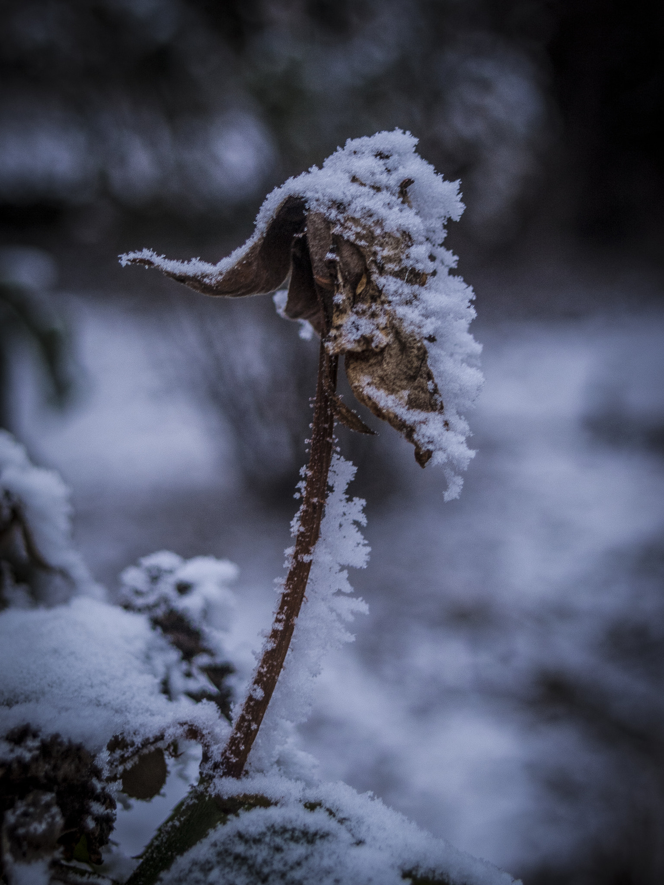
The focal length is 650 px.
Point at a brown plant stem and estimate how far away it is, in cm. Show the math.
Location: (293, 578)
Endpoints: (240, 776), (336, 358)
Apparent size = sqrt((336 - 240)^2 + (776 - 358)^2) = 429 px
Real size: about 6.0 cm
Distance = focal length * real size / apparent size = 650 * 6.0 / 429 = 9.1 cm
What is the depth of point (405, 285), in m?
0.081
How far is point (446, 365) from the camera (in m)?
0.083
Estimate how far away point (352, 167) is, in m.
0.085
